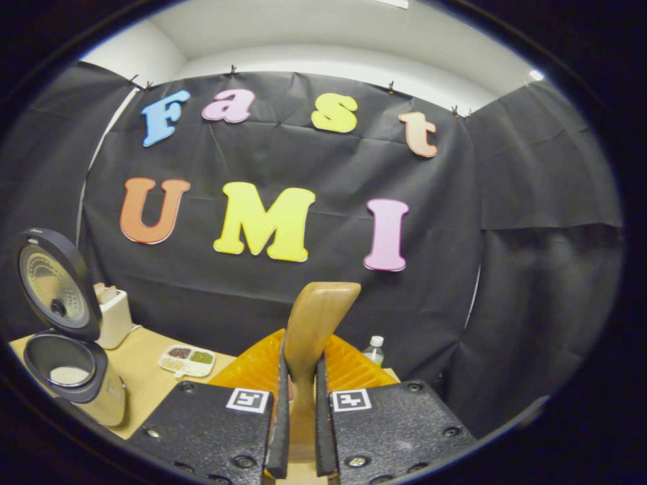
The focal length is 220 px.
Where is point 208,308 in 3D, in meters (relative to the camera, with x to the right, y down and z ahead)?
(-0.436, 0.288, 0.718)

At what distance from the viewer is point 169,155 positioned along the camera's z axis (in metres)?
0.677

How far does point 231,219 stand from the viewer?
0.763 meters

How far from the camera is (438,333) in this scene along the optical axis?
0.796 m

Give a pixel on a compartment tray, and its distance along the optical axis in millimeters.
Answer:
(187, 360), 465 millimeters

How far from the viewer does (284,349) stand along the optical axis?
0.099m

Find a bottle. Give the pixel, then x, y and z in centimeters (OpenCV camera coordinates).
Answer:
(374, 351), at (13.7, 30.9, 47.7)

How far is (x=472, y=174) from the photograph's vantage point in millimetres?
822

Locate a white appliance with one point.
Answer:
(113, 312)

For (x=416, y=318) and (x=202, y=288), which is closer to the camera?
(x=202, y=288)

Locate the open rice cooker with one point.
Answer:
[100,397]

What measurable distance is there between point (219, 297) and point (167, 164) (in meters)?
0.671

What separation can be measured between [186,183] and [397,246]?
0.885 meters

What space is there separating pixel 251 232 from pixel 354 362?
29.33 inches

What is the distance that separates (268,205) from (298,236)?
0.573 ft

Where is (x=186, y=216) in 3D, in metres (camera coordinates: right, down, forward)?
(-0.522, -0.118, 0.712)

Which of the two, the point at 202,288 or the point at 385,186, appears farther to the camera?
the point at 385,186

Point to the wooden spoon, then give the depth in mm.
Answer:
(313,323), 96 mm

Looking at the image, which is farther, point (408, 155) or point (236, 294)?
point (408, 155)

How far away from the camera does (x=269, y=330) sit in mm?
773

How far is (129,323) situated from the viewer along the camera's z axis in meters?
0.491

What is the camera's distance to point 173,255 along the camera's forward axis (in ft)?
2.261
